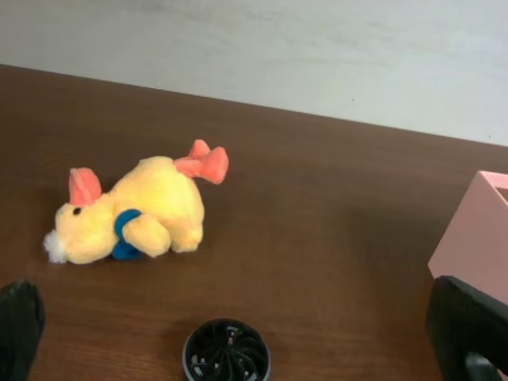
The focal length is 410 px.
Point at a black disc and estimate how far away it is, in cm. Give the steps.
Position in the image: (226, 355)
Opposite edges: (184, 349), (267, 349)
Size in pixels = 267 - 184 = 83 px
True size ~ 5.0 cm
Distance = focal length * true size / size in pixels = 410 * 5.0 / 83 = 24.7 cm
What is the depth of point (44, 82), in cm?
58.1
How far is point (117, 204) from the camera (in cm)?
31.0
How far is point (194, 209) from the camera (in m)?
0.321
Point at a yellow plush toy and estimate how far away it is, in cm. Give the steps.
Position in the image: (126, 223)
Opposite edges: (129, 172), (148, 254)
Size in pixels = sqrt((148 - 129)**2 + (254 - 172)**2) = 84 px
True size ~ 6.6 cm
Distance = focal length * true size / size in pixels = 410 * 6.6 / 84 = 32.2 cm
